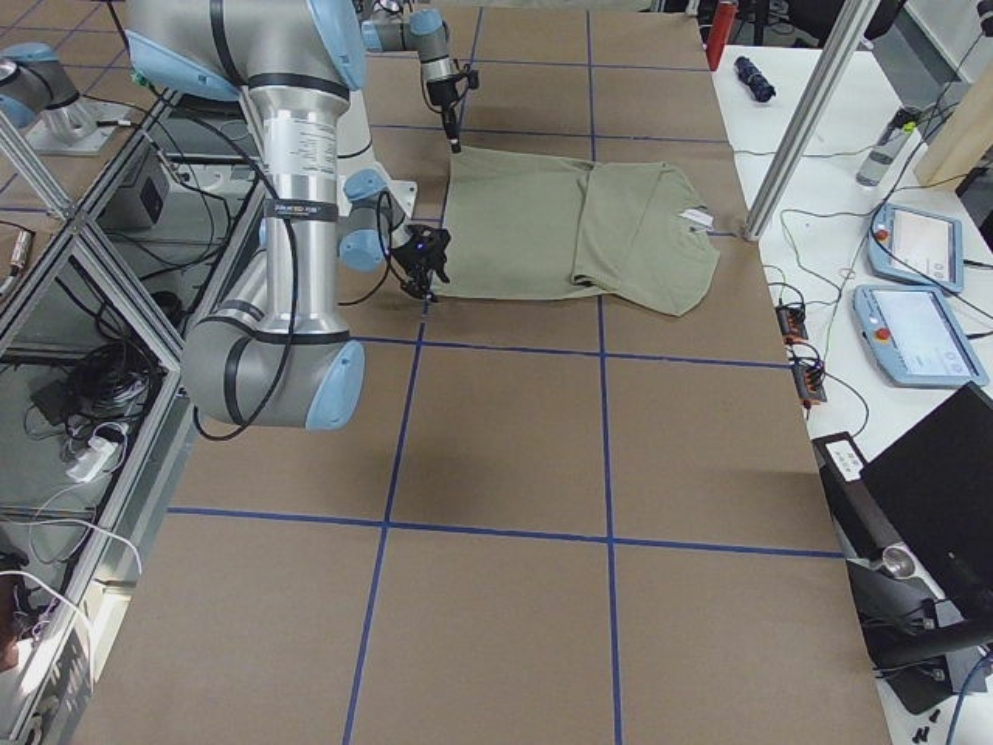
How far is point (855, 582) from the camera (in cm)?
101.9
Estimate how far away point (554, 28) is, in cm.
207.4
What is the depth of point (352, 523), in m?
1.019
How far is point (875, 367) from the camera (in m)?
1.332
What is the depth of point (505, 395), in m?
1.177
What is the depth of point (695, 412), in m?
1.156
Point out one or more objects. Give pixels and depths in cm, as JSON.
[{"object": "olive green long-sleeve shirt", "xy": [640, 232], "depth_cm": 145.3}, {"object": "white hang tag", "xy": [691, 213], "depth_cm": 148.8}, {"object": "red cylinder bottle", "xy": [722, 24], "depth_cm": 197.3}, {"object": "aluminium frame post", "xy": [847, 27], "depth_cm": 101.7}, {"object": "dark blue folded umbrella", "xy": [761, 87], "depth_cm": 197.3}, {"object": "white power strip", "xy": [98, 450], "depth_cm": 184.2}]
